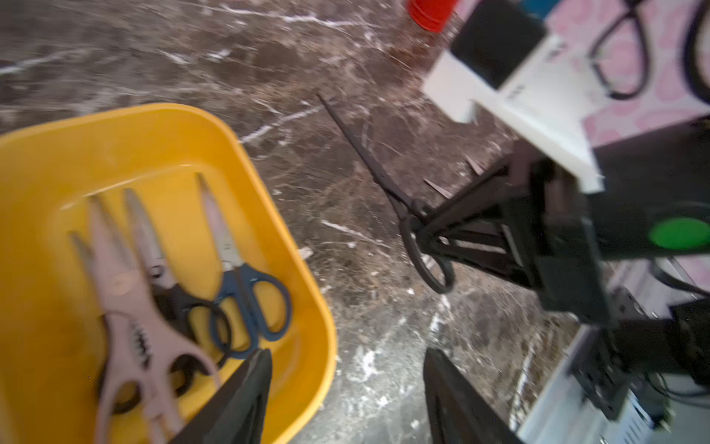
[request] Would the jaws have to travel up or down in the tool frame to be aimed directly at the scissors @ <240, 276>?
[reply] Shift down.
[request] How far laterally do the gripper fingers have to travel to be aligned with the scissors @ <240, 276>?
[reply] My estimate is 95 millimeters to the left.
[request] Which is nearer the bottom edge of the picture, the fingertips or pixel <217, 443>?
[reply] Pixel <217, 443> is nearer the bottom of the picture than the fingertips.
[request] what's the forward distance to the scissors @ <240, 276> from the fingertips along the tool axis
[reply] It's 114 millimeters.
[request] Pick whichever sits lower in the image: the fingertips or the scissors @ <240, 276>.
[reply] The fingertips are lower in the image.
